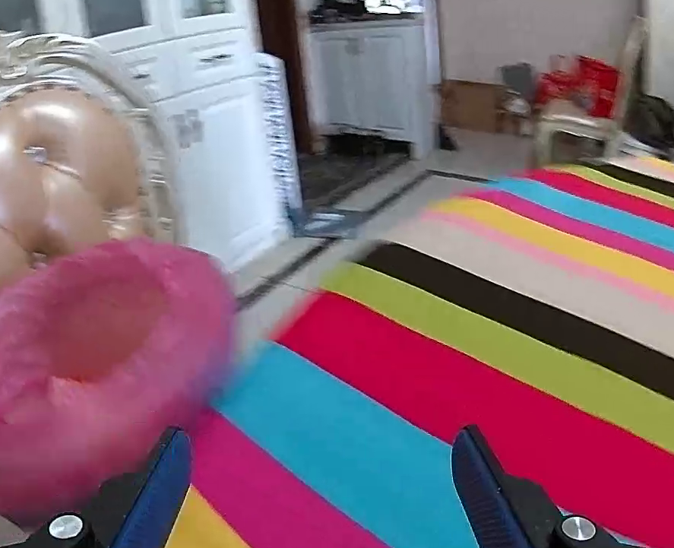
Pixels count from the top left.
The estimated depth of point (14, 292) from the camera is 0.342 m.
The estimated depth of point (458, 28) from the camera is 3.618 m.
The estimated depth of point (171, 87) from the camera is 1.502 m.
